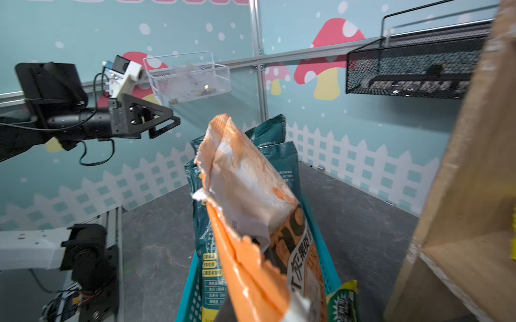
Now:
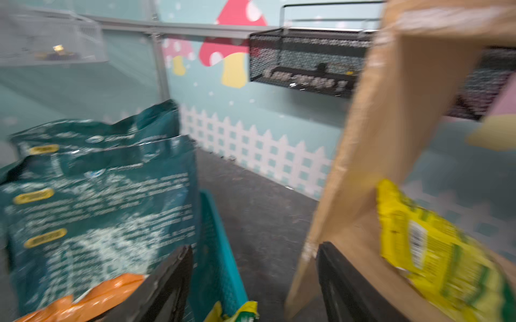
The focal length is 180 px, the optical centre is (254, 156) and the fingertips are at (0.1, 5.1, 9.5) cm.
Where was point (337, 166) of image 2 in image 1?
[447, 163]
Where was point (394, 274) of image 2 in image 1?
out of view
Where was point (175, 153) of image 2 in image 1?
[283, 155]
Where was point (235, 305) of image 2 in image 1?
[330, 290]
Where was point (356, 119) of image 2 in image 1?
[467, 118]
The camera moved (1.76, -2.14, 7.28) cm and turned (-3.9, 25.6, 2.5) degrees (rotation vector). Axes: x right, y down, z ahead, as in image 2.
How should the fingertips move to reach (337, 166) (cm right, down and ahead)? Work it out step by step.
Same point in image 1: (447, 163)
Lens distortion: small
Without the rotation = (447, 163) rotated by (3.9, -25.6, -2.5) degrees = (324, 146)
Disparity in y = 146 - 166 = -20 px
Pixels from centre = 146 - 156 = -10 px
Depth = (focal length · move down - pixels from centre · move ahead) / disparity = (180 · (-2.14) - (-10) · 7.28) / (-20) = (-385.2 - (-72.8)) / (-20) = -312.4 / (-20) = 15.6 cm
Right of the camera = (x - centre x) · depth / focal length = (337 - 254) · 15.6 / 180 = 7.2 cm
Down from the camera = (y - centre y) · depth / focal length = (166 - 156) · 15.6 / 180 = 0.9 cm
From the fingertips = (right, down, depth) - fingertips = (7.2, 0.9, 15.6) - (0.1, 5.1, 9.5) = (7.1, -4.2, 6.1) cm
If I closed now, would that point be between the fingertips? no
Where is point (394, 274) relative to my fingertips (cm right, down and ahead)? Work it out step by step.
Same point in image 1: out of view, so can't triangulate
Depth ≈ 19.3 cm
Right of the camera ≈ 15.1 cm
Down from the camera ≈ 11.9 cm
From the fingertips = (right, down, depth) - fingertips = (15.1, 11.9, 19.3) - (0.1, 5.1, 9.5) = (15.0, 6.8, 9.8) cm
If I closed now, would that point be between the fingertips? no
